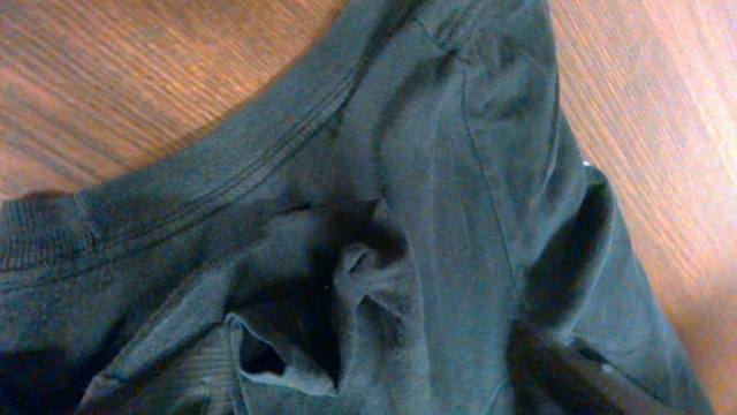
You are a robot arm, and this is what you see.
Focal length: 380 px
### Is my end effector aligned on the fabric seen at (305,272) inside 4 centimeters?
yes

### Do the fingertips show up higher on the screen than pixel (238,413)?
Yes.

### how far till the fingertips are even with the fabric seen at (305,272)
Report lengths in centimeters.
5.2 centimeters from the fingertips.

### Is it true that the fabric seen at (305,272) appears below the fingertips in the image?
No.

